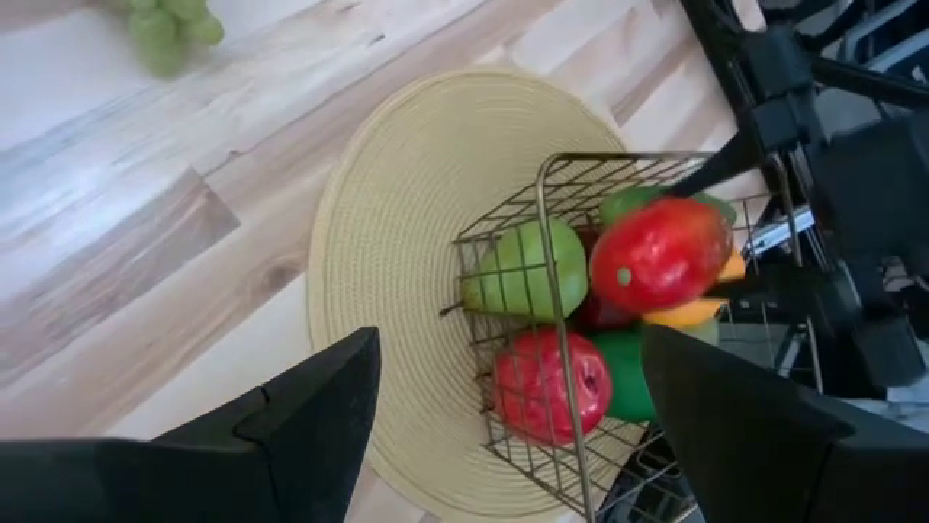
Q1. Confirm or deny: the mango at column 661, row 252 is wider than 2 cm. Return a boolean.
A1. True

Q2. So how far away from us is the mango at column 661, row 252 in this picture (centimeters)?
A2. 23.6 cm

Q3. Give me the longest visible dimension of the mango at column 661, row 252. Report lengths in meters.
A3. 0.077 m

